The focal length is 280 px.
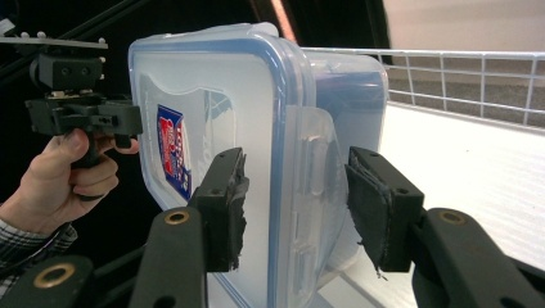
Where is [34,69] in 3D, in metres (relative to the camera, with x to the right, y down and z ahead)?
(-0.217, -0.077, 0.254)

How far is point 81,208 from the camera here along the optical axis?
11.67 inches

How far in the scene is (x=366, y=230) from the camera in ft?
0.28

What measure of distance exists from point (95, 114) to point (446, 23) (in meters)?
1.83

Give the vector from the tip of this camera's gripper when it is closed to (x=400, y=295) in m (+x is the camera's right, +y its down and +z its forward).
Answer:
(0.056, 0.066, 0.029)

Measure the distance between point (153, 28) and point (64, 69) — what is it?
927mm

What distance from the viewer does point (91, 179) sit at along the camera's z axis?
279mm

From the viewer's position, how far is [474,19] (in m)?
1.42

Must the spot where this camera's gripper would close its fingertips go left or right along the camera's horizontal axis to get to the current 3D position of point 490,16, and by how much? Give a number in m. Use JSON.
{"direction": "right", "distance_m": 1.069}

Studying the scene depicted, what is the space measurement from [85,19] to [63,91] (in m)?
0.88

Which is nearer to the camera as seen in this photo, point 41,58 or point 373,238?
point 373,238

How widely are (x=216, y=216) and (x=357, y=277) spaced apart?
0.383 ft

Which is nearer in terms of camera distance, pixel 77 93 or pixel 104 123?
pixel 104 123

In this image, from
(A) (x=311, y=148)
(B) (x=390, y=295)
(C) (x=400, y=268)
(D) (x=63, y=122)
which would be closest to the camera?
(C) (x=400, y=268)

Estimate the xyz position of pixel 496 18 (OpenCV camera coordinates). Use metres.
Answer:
(1.100, -0.662, 1.358)

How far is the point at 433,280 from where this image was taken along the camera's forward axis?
6.3 cm

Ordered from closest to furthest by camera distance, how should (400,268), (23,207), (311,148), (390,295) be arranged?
1. (400,268)
2. (311,148)
3. (390,295)
4. (23,207)

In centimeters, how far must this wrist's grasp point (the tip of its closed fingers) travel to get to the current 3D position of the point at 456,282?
6.8

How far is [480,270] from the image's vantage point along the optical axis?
5.1cm

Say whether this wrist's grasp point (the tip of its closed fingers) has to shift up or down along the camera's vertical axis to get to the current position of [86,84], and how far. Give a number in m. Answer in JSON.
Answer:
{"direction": "up", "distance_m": 0.077}

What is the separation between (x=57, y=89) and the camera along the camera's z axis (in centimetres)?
25.9

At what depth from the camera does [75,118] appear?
228mm

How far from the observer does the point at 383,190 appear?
0.255ft

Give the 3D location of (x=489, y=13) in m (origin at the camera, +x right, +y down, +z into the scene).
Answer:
(1.070, -0.693, 1.368)

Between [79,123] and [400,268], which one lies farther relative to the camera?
[79,123]

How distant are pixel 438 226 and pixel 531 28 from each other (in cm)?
179.9

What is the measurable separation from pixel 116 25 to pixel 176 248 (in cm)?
115.7
